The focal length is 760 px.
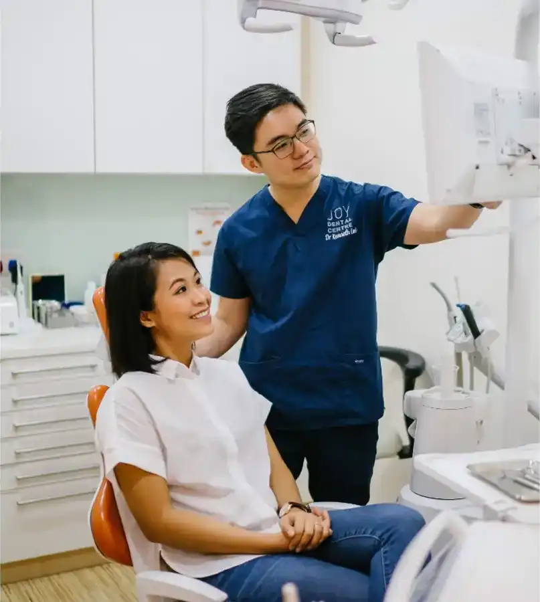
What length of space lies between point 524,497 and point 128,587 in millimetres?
1846

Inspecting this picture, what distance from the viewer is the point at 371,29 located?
2871 millimetres

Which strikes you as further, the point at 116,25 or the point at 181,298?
the point at 116,25

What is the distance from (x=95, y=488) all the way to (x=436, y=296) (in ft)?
4.50

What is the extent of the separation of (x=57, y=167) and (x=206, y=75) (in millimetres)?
697

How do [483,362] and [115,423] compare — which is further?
[483,362]

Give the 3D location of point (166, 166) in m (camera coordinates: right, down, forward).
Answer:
(-0.40, -0.53, 2.96)

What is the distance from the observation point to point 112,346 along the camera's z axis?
1552 millimetres

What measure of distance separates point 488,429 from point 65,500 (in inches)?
57.1

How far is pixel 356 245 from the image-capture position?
5.48ft

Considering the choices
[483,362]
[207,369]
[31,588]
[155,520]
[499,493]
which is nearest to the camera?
[499,493]

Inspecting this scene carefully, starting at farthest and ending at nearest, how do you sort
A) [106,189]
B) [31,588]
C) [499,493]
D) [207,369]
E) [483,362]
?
[106,189] → [31,588] → [483,362] → [207,369] → [499,493]

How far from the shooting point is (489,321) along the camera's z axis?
80.6 inches

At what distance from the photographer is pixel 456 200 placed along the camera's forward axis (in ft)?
3.83

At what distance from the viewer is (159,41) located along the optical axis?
2.89 m

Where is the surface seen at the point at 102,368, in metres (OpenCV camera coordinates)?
(-0.59, 0.24, 2.65)

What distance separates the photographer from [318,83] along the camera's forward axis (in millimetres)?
3289

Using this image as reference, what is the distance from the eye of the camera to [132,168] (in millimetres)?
2910

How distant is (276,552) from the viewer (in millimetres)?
1415

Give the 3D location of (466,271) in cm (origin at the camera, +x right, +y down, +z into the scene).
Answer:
(63, -10, 244)

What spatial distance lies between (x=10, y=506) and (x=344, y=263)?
1573mm

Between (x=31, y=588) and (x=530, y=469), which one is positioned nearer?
(x=530, y=469)

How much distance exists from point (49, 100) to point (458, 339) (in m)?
1.69
